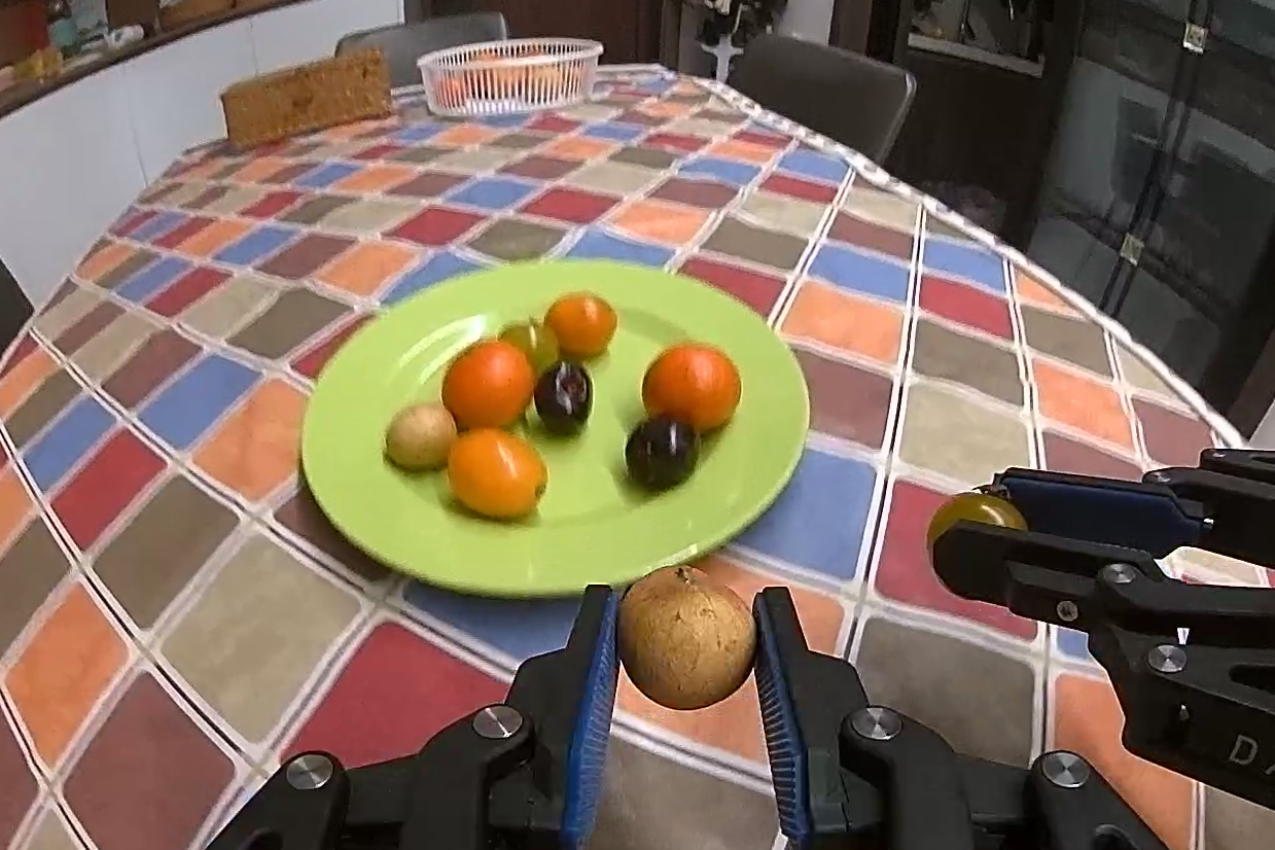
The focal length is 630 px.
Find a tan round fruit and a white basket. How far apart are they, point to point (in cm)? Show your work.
Tan round fruit: pixel (688, 641), depth ≈ 10.6 cm
White basket: pixel (508, 75), depth ≈ 68.7 cm
Gap in the image plane ≈ 55.3 cm
Depth gap = 68.7 − 10.6 = 58.1 cm
Total distance = √(gap in the image plane² + depth gap²) = √(55.3² + 58.1²) = 80.2 cm
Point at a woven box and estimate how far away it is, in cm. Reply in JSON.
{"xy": [308, 96], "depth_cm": 66.7}
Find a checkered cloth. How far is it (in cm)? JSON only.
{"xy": [179, 569], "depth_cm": 19.5}
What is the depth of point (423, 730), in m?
0.167
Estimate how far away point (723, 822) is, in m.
0.155
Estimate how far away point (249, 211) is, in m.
0.479
